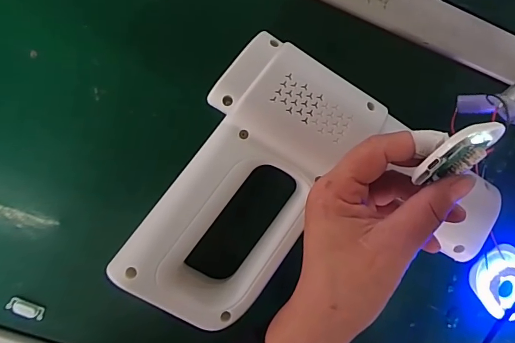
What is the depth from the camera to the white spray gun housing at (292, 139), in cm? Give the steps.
Edge pixels: (207, 94), (478, 253)
Real size across the line of sight ≈ 20.7 cm
Size in the image = √((478 − 207)² + (253 − 94)²) = 314 px
Focal length ≈ 400 px
Depth = focal length × real size ÷ size in the image = 400 × 20.7 ÷ 314 = 26.4 cm
